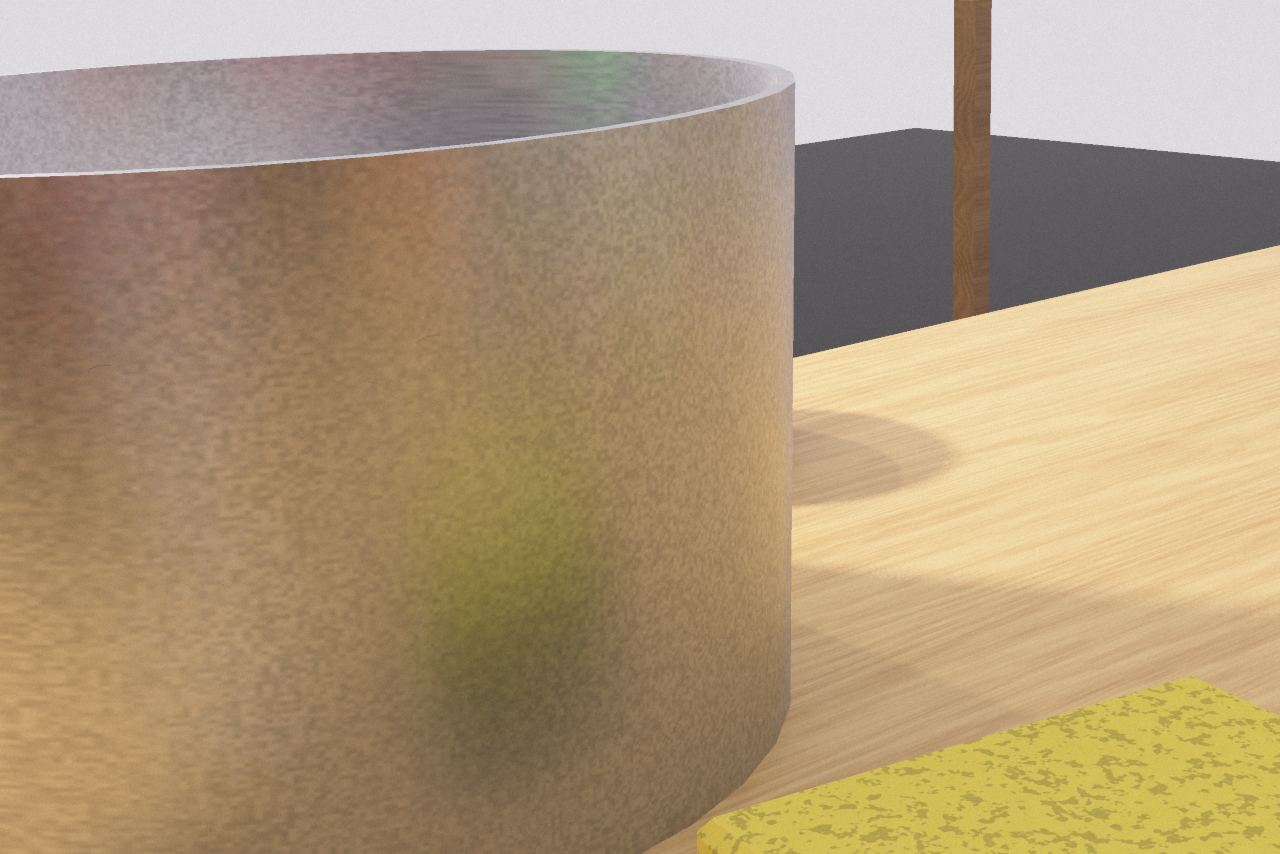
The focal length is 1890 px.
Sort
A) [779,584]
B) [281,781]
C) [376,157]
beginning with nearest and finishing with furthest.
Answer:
[376,157]
[281,781]
[779,584]

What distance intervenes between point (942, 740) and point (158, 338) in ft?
0.529

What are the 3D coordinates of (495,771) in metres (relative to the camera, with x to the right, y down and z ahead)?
(-0.021, 0.051, 0.279)

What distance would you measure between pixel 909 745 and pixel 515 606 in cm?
9.5

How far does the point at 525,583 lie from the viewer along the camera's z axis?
0.273 meters

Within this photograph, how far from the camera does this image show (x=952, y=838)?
230 millimetres

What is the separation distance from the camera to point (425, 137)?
0.431 metres

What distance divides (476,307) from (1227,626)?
19.5 cm

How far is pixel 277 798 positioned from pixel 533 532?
52mm

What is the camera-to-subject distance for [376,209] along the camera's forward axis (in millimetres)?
249

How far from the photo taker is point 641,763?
0.296 meters

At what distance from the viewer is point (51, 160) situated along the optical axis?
16.37 inches

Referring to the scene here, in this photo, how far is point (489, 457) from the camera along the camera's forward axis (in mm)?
265

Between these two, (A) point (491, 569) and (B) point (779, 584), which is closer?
(A) point (491, 569)

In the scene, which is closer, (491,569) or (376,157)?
(376,157)

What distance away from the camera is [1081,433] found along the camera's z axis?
0.519m

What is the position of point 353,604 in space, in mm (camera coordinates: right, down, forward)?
(-40, 25, 263)

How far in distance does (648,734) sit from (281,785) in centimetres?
6.0

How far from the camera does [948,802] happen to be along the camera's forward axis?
239mm

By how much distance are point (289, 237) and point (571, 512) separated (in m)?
0.059

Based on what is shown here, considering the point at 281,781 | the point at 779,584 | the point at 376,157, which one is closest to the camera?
the point at 376,157

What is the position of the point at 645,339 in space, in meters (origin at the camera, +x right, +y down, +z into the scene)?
(0.001, -0.013, 0.279)

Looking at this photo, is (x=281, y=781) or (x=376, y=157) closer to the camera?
(x=376, y=157)
